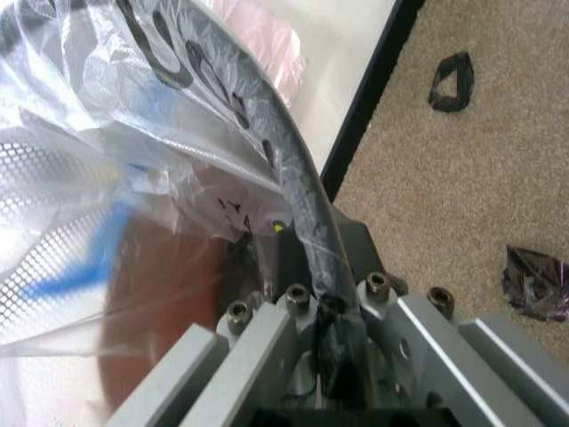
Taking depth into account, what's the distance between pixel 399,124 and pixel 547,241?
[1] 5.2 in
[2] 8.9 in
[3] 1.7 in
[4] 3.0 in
[2] 8.9 in

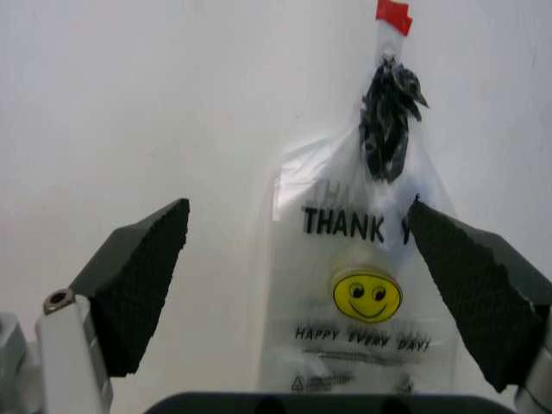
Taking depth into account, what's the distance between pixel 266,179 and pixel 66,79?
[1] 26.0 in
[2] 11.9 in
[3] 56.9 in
[2] 11.9 in

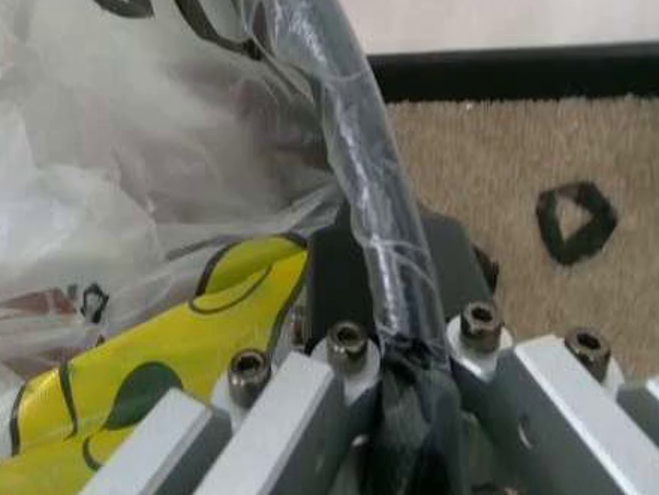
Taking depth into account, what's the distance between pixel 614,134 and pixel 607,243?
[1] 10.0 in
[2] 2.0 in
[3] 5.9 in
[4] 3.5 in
[4] 3.5 in

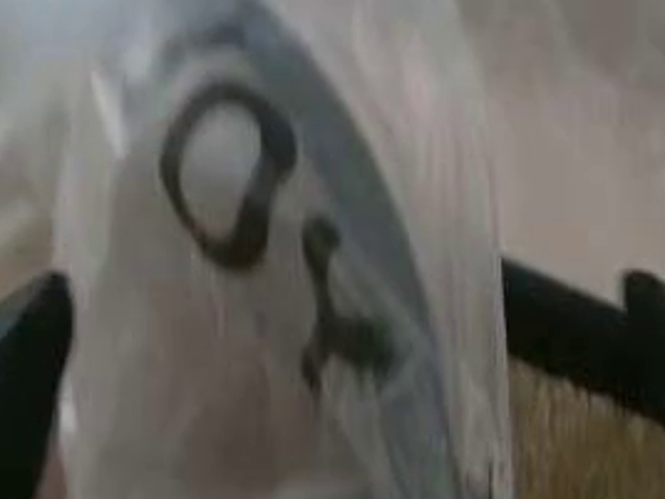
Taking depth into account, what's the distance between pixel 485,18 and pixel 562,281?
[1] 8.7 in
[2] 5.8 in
[2] 5.8 in

